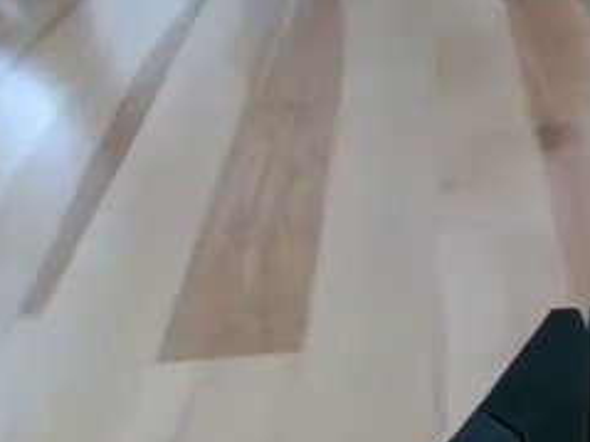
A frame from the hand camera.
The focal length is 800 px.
point-to-point distance pixel (x=233, y=20)–pixel (x=398, y=33) (mm): 101
more distant: pixel (x=322, y=351) or pixel (x=504, y=438): pixel (x=322, y=351)
pixel (x=233, y=20) depth value (mm): 482
d(pixel (x=556, y=53), pixel (x=504, y=438)) (mm): 360
pixel (x=398, y=33) observed depth (mm): 437
depth of pixel (x=418, y=33) (mm): 434
pixel (x=324, y=359) depth from viewpoint (mm): 256
pixel (x=556, y=53) camera range (mm): 392
